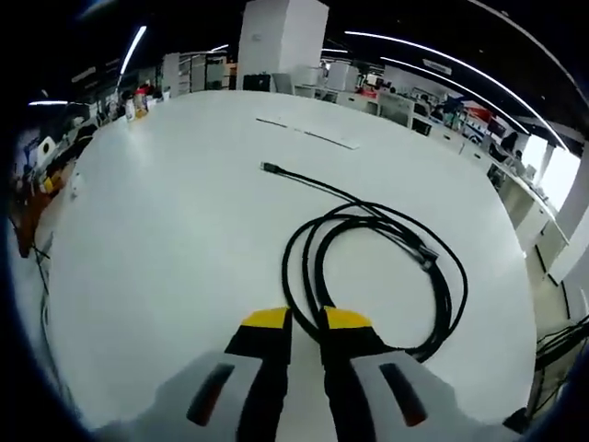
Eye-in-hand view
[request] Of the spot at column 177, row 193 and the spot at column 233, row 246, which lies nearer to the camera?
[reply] The spot at column 233, row 246.
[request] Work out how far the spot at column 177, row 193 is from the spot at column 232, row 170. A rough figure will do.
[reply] Around 86 mm.
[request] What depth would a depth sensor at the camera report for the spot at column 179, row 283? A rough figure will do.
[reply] Around 129 mm.
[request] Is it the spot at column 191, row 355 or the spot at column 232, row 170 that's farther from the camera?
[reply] The spot at column 232, row 170.
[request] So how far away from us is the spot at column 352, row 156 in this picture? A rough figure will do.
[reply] Around 344 mm.
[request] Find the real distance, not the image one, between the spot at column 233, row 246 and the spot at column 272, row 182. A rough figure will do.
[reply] Around 110 mm.
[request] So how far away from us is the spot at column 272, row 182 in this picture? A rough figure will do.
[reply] Around 243 mm.
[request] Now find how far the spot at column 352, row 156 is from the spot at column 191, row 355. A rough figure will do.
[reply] Around 373 mm.
